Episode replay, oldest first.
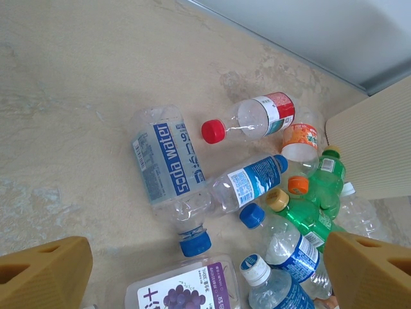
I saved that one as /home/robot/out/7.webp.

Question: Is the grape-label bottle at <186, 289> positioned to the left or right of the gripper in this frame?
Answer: Left

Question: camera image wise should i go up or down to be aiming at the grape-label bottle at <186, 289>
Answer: Down

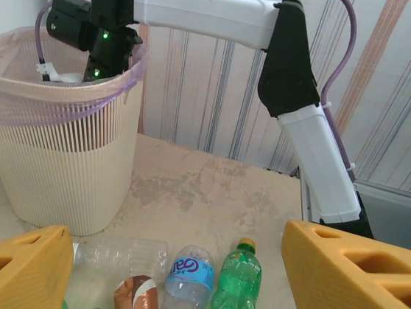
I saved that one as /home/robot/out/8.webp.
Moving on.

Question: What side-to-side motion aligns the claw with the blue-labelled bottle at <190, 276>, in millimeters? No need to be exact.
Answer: Right by 24 millimetres

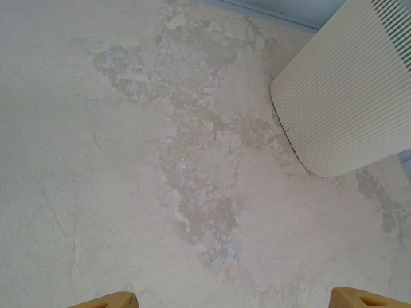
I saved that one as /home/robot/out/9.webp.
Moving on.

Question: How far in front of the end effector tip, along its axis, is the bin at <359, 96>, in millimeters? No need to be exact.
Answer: 347 millimetres

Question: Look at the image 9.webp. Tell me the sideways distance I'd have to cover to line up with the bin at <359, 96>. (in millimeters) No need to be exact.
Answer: Right by 167 millimetres

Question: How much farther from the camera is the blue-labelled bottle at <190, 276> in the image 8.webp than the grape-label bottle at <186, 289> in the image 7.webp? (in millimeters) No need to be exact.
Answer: 183 millimetres

